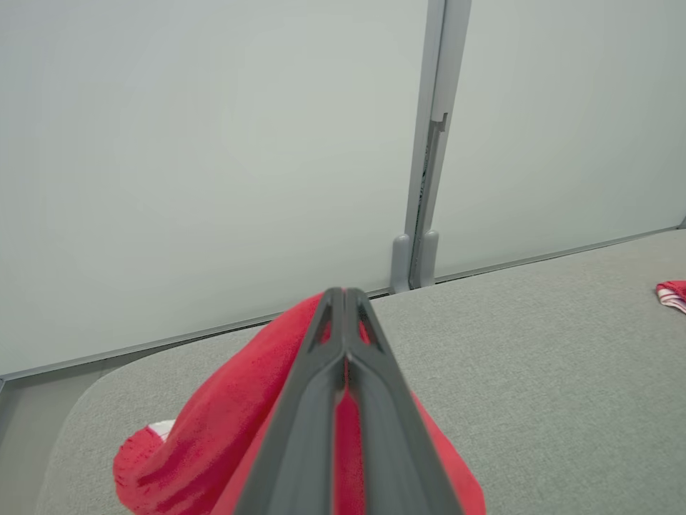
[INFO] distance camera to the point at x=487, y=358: 385 mm
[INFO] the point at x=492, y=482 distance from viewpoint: 284 mm
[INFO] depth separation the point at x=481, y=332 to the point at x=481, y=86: 211 mm
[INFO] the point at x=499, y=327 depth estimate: 422 mm
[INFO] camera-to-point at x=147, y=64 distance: 488 mm
